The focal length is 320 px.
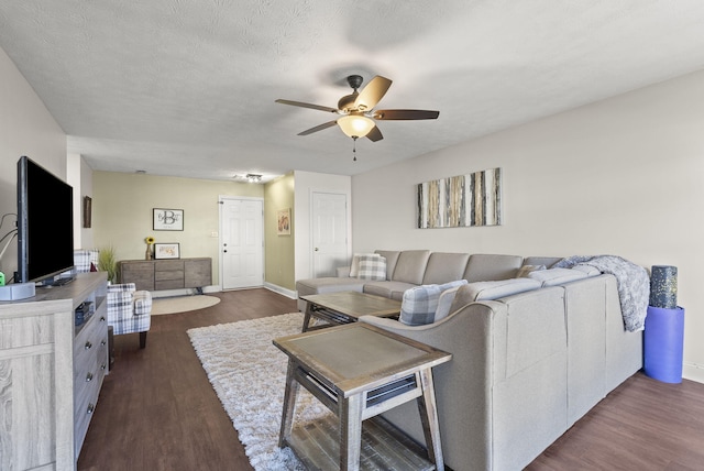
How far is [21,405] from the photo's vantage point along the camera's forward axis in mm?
1331

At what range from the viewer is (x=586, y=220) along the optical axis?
10.0ft

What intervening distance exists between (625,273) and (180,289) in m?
6.76

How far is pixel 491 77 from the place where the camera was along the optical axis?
2.47 metres

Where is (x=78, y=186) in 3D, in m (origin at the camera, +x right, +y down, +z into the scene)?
(-3.81, -0.68, 4.46)

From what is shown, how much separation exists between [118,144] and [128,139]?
0.34 metres

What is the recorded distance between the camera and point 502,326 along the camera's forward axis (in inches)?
51.6

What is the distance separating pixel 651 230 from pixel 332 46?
2.92 metres

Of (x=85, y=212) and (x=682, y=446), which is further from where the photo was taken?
(x=85, y=212)

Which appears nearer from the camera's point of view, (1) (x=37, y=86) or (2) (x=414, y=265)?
(1) (x=37, y=86)

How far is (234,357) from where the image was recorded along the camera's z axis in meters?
2.99

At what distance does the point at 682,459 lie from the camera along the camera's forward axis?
1630 mm

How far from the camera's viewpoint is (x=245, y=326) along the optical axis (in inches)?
157

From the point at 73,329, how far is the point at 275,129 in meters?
2.70

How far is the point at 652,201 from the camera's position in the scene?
2654mm

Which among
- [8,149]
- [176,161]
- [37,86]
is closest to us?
[8,149]

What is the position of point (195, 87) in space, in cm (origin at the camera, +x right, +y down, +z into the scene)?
(-126, -119, 258)

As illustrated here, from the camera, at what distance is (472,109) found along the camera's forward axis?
3.10 m

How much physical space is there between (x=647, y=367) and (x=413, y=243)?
2.95 meters

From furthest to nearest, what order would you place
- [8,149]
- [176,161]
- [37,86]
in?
1. [176,161]
2. [37,86]
3. [8,149]

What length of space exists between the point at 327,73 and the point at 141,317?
2.89 meters

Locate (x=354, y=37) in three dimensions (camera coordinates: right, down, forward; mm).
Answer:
(17, -1198, 1943)

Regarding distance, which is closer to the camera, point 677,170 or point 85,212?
point 677,170
